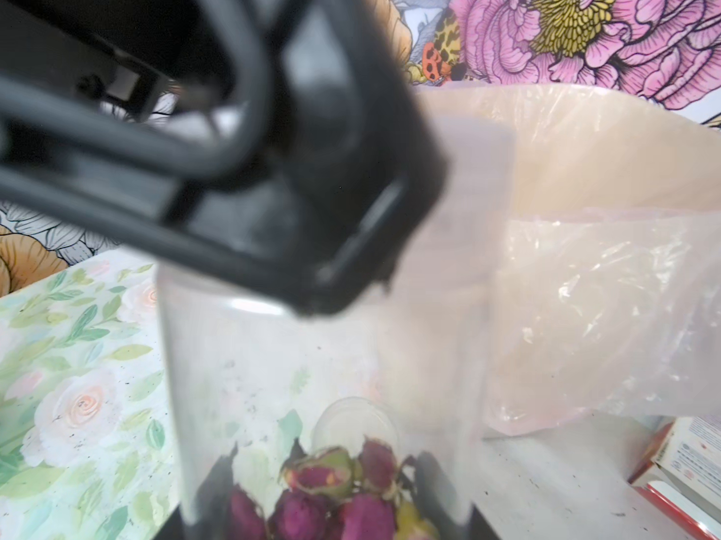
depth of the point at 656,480 ~12.1 inches.
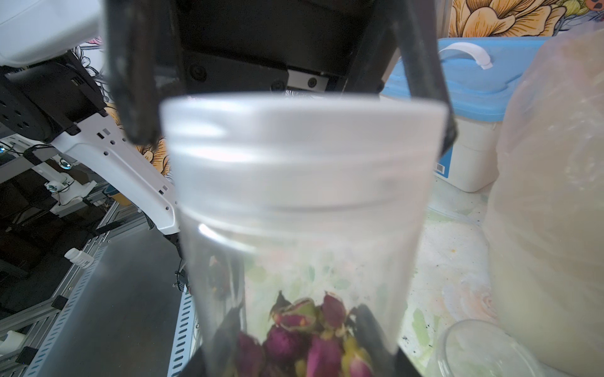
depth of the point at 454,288 ~12.5 inches.
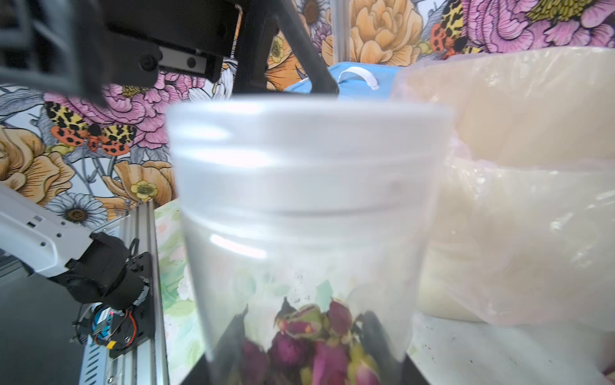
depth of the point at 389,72 ~19.7 inches.
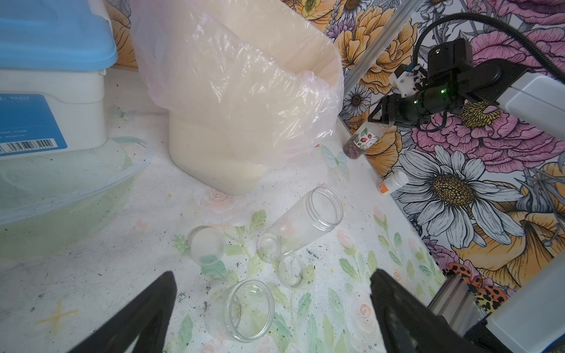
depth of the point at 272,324 ~12.5 inches.
